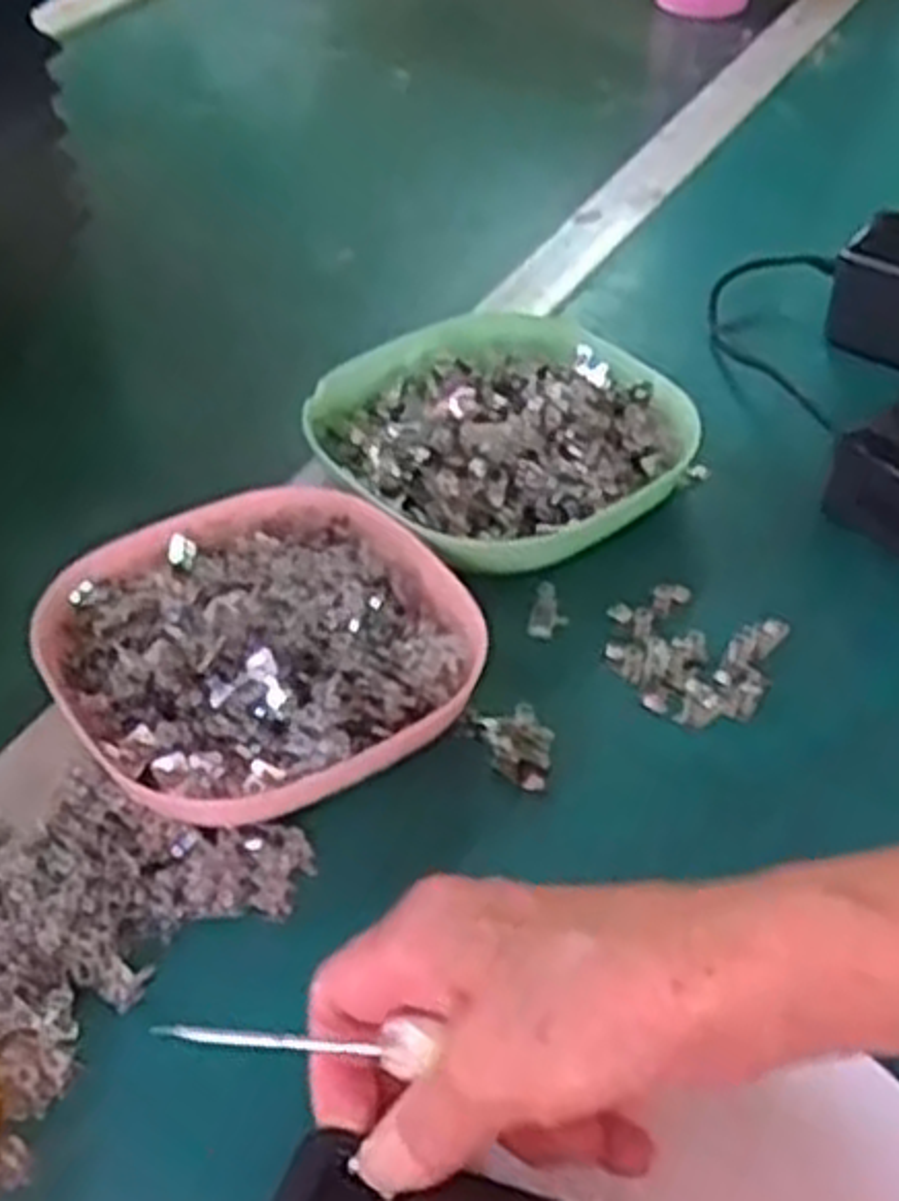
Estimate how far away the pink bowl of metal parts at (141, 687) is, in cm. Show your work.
Opposite edges: (83, 745), (444, 564)
True span ≈ 13.8 cm
Apparent span = √((444 − 83)² + (745 − 564)²) = 404 px
Focal length ≈ 1410 px
Distance from the camera = focal length × true span ÷ apparent span = 1410 × 13.8 ÷ 404 = 48.2 cm
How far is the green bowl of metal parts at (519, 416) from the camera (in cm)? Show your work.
Opposite edges: (301, 431), (702, 431)
True span ≈ 16.5 cm
Apparent span = 702 − 301 = 401 px
Distance from the camera = focal length × true span ÷ apparent span = 1410 × 16.5 ÷ 401 = 58.0 cm
